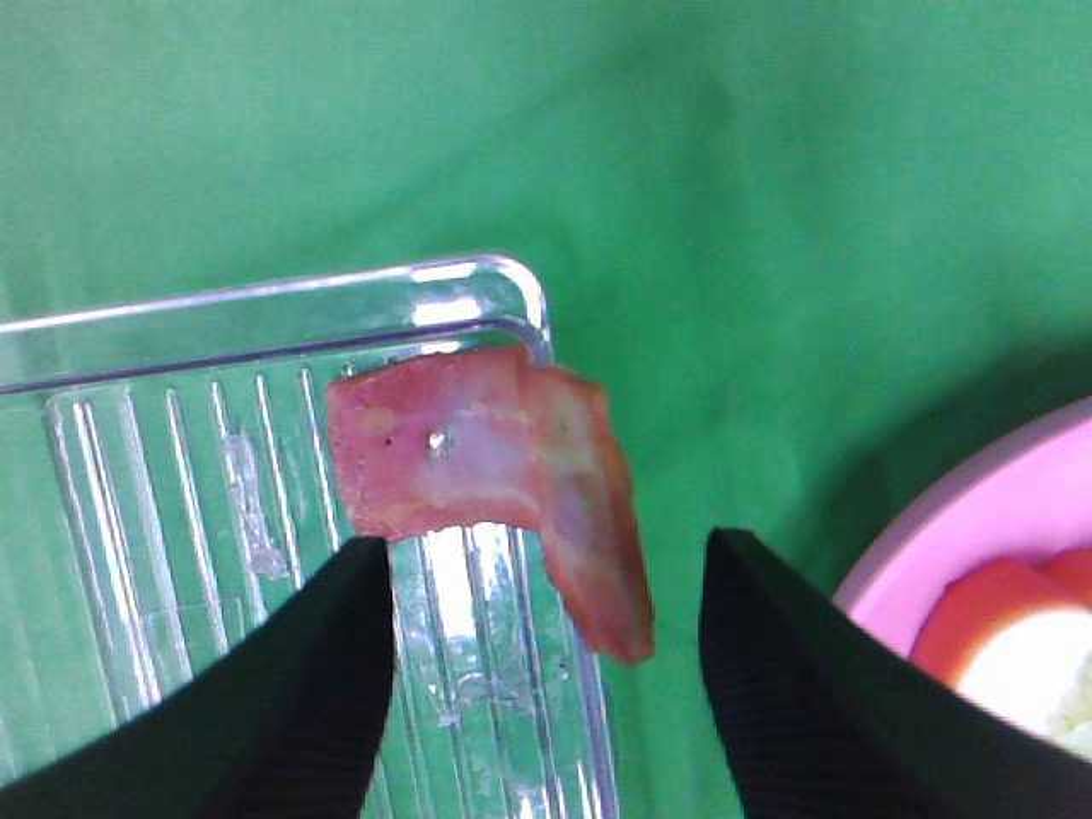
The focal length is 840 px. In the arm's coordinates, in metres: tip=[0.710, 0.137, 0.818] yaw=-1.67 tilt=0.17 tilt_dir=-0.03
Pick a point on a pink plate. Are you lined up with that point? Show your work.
Pink plate: pixel (1017, 502)
Going straight down, the gripper lands at: (541, 534)
Gap right in the image ≈ 0.108 m
Gap up in the image ≈ -0.009 m (measured parallel to the ground, though from here the point appears above the landing spot)
Image right, in the arm's axes = (cos(yaw), sin(yaw)) = (cos(-1.67), sin(-1.67)) = (-0.099, -0.995)
Image up, in the arm's axes = (-sin(yaw), cos(yaw)) = (0.995, -0.099)
Move = gap right × image right + gap up × image up = 0.108 × (-0.099, -0.995) + (-0.009) × (0.995, -0.099) = (-0.020, -0.107) m
Target = tip + move = (0.710, 0.137) + (-0.020, -0.107) = (0.690, 0.030) m
Distance to move = √((-0.020)² + (-0.107)²) = 0.109 m
Lined up (within 0.02 m)? 0.109 ≥ 0.02, so no
